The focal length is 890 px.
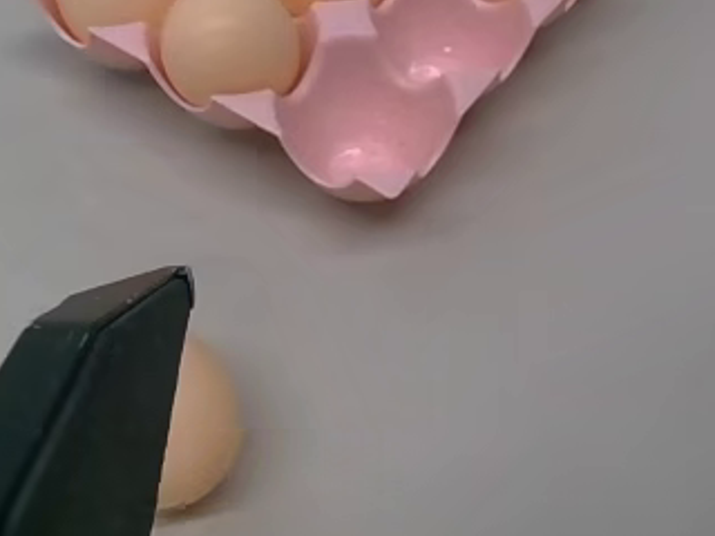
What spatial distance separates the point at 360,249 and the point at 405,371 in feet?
0.129

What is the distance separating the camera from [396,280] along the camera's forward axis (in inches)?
9.22

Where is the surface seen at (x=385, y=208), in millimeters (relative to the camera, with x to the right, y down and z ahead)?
(8, -17, 250)

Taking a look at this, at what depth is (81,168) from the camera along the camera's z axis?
0.247 metres

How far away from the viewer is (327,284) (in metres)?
0.232

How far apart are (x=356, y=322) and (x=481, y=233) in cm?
4.8

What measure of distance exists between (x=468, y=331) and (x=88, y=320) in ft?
0.512

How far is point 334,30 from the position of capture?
24.6 cm

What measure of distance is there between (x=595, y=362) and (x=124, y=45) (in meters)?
0.151

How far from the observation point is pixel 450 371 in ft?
0.719

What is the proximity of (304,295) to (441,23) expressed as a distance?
0.104 meters

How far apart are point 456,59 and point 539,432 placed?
123 mm

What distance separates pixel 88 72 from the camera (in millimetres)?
270

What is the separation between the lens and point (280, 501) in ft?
0.645

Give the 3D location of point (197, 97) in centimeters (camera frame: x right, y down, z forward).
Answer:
(-4.2, -4.5, 23.4)

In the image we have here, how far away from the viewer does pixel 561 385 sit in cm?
22.0

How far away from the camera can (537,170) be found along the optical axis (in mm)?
265

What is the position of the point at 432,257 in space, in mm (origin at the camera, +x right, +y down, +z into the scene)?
(21, -3, 240)
